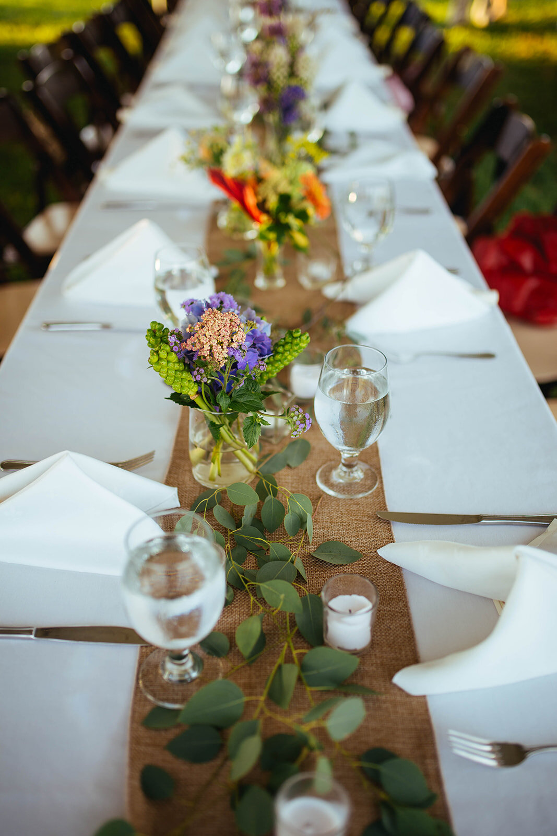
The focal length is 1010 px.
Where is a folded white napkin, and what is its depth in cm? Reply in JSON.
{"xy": [411, 297], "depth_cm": 132.8}
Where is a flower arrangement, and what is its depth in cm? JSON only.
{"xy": [225, 380], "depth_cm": 92.2}
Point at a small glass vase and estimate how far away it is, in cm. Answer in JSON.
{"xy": [220, 451], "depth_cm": 102.3}
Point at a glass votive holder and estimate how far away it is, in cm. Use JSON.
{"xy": [349, 612], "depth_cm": 85.6}
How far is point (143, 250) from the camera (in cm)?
145.2
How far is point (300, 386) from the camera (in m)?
1.183
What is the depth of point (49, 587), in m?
0.936
